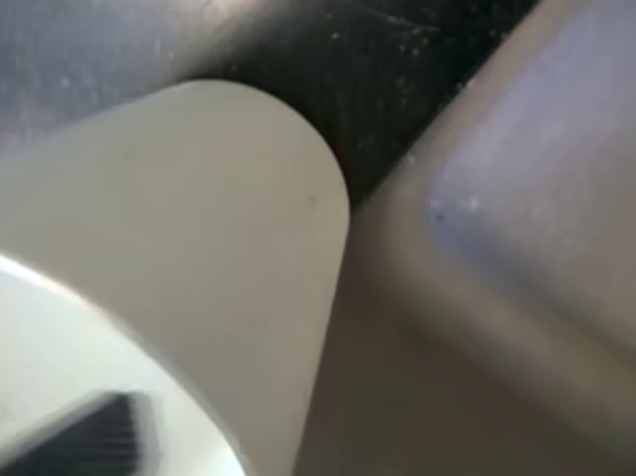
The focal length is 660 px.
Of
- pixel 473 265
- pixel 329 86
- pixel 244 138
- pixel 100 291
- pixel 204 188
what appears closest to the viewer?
pixel 100 291

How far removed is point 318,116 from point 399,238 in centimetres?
3.8

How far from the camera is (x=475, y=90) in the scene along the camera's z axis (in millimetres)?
137

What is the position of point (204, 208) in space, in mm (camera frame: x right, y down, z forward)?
(-16, -4, 97)

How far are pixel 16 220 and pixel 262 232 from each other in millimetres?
35

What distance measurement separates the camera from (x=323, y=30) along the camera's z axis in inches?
5.33

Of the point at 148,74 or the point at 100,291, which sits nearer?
the point at 100,291

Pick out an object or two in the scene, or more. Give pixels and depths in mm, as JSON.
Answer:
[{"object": "cup", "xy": [100, 307], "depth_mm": 72}]

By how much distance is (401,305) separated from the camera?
0.175 meters

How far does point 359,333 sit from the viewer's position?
0.599ft

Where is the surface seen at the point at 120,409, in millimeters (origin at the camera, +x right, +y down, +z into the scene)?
(-29, 25, 101)

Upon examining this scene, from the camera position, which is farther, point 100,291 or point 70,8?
point 70,8

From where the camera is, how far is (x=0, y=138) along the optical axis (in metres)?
0.171

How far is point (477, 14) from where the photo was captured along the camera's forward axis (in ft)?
0.411

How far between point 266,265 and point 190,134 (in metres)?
0.029

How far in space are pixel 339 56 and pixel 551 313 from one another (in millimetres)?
86

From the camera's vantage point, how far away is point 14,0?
0.487 feet

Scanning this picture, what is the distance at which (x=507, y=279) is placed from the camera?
16.3 cm
